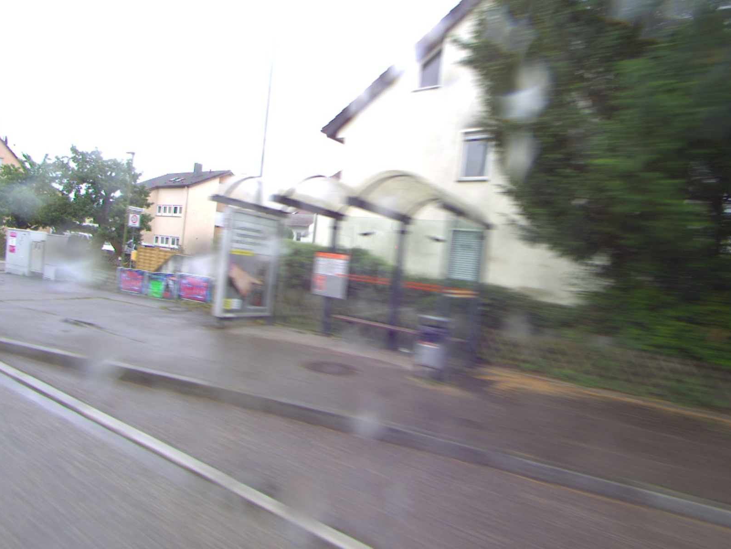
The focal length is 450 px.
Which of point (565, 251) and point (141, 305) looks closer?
point (565, 251)

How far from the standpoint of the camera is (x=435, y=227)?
1333cm

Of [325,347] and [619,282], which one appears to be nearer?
[619,282]

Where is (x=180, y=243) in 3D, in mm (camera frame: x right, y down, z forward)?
(-16501, -2664, 40676)

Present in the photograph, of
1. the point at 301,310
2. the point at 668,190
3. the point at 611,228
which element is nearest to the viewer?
the point at 668,190

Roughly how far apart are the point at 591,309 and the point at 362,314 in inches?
159

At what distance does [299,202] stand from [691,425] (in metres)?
6.32

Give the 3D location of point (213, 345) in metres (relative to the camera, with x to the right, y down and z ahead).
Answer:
(-2.36, 1.06, 7.02)

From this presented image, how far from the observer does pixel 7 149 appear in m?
43.3

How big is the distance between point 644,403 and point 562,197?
293 cm

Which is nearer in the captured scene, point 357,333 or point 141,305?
point 357,333

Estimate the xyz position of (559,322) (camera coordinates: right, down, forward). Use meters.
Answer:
(3.09, 0.74, 7.13)

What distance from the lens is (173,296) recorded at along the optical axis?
12.1 m

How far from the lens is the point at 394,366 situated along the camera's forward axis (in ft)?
21.9

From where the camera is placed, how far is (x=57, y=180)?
30726 mm

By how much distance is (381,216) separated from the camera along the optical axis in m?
7.28

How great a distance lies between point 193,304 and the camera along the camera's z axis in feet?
37.6

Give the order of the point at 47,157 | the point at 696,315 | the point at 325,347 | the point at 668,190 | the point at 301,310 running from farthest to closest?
the point at 47,157
the point at 301,310
the point at 325,347
the point at 696,315
the point at 668,190

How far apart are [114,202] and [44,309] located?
1067 inches

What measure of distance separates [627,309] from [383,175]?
399 cm

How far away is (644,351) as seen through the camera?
248 inches

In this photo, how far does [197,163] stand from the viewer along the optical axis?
43631mm

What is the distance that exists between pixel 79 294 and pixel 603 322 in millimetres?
12287
